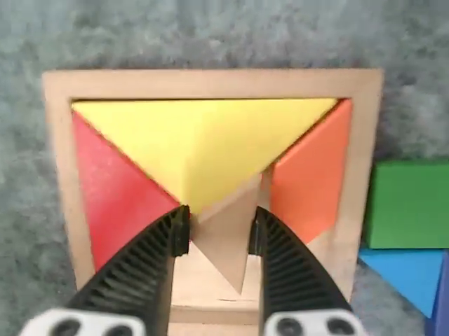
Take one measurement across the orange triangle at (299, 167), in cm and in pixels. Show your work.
Real span: about 2.7 cm
Edges: (274, 163), (343, 174)
Span in pixels = sqrt((343 - 274)^2 + (174 - 163)^2) = 70 px
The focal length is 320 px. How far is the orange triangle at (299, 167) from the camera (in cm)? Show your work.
Distance = focal length * real span / span in pixels = 320 * 2.7 / 70 = 12.3 cm
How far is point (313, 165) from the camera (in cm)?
12.0
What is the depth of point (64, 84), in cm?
11.9
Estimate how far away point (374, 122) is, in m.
0.114
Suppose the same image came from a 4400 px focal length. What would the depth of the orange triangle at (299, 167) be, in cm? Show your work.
Distance = focal length * real span / span in pixels = 4400 * 2.7 / 70 = 169.7 cm
